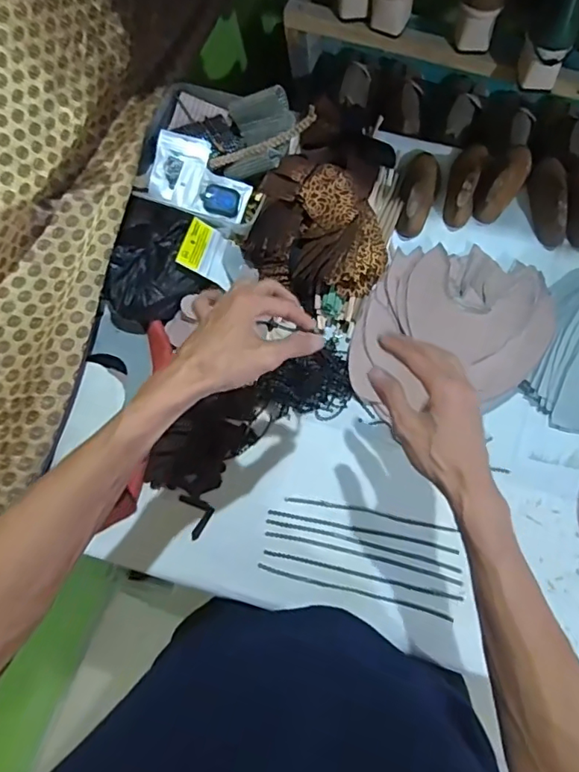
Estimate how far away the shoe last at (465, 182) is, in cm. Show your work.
Endpoints: (475, 144), (450, 229)
Actual size ≈ 12.8 cm
Size in pixels = √((475 - 450)² + (229 - 144)²) = 89 px
Focal length ≈ 530 px
Distance from the camera = focal length · actual size / size in pixels = 530 · 12.8 / 89 = 76.2 cm
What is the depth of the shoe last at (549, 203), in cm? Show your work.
Endpoints: (545, 157), (551, 249)
Actual size ≈ 13.3 cm
Size in pixels = √((551 - 545)² + (249 - 157)²) = 92 px
Distance from the camera = focal length · actual size / size in pixels = 530 · 13.3 / 92 = 76.6 cm
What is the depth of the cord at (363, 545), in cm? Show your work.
Endpoints: (265, 531), (458, 568)
Actual size ≈ 23.6 cm
Size in pixels = √((458 - 265)² + (568 - 531)²) = 197 px
Distance from the camera = focal length · actual size / size in pixels = 530 · 23.6 / 197 = 63.5 cm
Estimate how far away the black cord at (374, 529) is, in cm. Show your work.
Endpoints: (267, 516), (458, 537)
Actual size ≈ 23.3 cm
Size in pixels = √((458 - 267)² + (537 - 516)²) = 192 px
Distance from the camera = focal length · actual size / size in pixels = 530 · 23.3 / 192 = 64.3 cm
